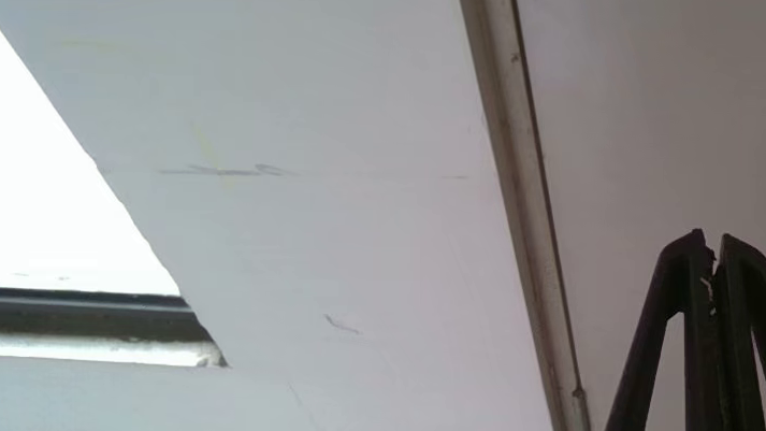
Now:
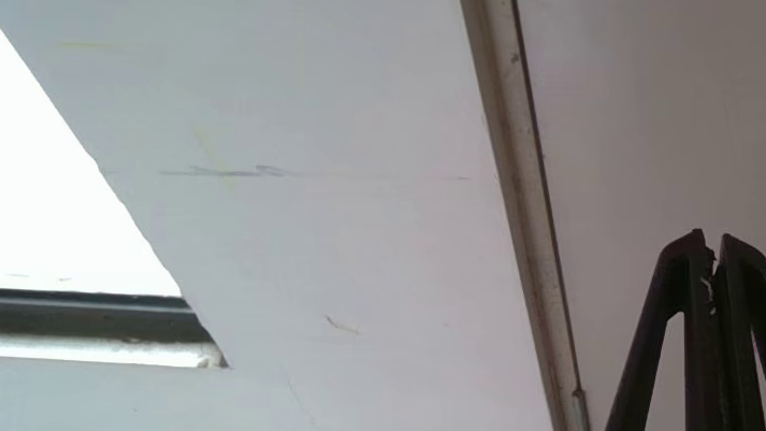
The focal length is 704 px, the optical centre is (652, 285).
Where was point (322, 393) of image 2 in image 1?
[322, 393]
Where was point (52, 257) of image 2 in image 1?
[51, 256]
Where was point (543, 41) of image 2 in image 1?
[542, 40]
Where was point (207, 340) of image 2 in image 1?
[206, 339]
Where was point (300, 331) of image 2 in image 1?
[299, 330]
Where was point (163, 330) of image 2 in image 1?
[163, 329]
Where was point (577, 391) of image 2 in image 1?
[577, 391]
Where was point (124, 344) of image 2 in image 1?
[123, 343]
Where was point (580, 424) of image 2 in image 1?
[580, 423]
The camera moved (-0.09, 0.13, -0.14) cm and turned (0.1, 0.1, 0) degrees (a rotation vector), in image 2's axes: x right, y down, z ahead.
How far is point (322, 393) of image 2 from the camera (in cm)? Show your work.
Same point in image 1: (322, 393)
Lens distortion: small
Without the rotation = (322, 393) rotated by (-0.1, -0.1, 0) degrees = (320, 394)
Parallax in x = 320 − 322 = -2 px, too small to triangulate
Depth ≈ 87.7 cm
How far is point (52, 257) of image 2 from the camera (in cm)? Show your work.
Same point in image 1: (51, 256)
Lens distortion: too large to triangulate
Depth ≈ 88.3 cm
